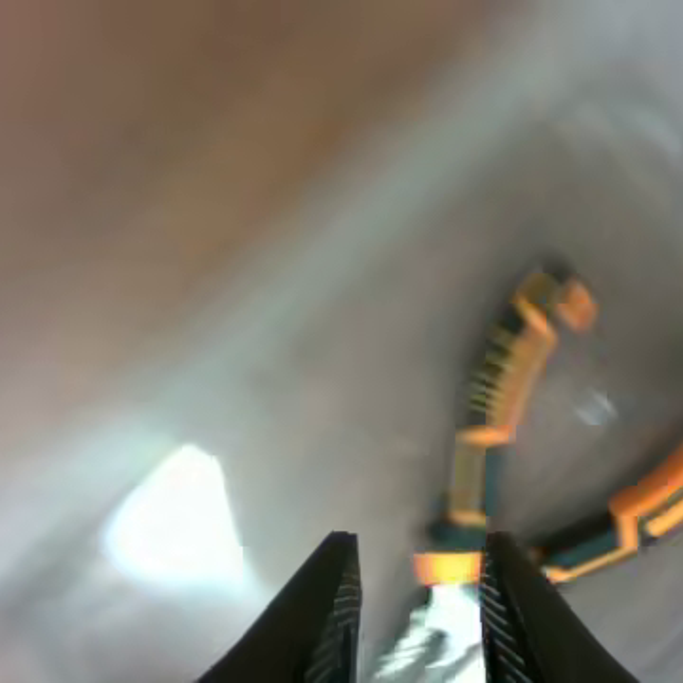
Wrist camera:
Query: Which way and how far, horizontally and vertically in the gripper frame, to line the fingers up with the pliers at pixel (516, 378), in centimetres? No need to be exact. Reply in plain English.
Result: In the gripper's own frame, pointing the fingers straight at the pliers at pixel (516, 378) calls for a shift of 3 centimetres to the right and 3 centimetres down.
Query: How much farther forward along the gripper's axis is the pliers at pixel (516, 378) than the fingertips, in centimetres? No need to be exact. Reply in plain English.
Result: The along-axis distance from the fingertips to the pliers at pixel (516, 378) works out to 11 centimetres.
